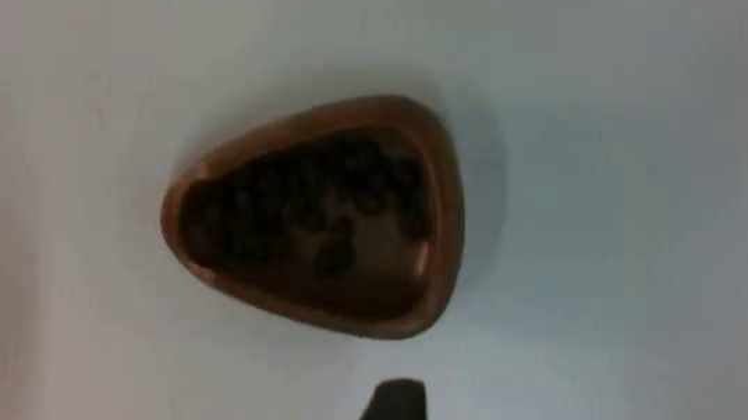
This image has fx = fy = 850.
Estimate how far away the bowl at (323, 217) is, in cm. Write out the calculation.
Real size ≈ 9.9 cm
Edge pixels: (160, 217), (463, 217)
Size in pixels = 463 - 160 = 303 px
Depth = focal length * real size / size in pixels = 850 * 9.9 / 303 = 27.8 cm
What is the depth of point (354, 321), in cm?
27.4
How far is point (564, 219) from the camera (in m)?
0.285
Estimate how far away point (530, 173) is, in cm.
28.5
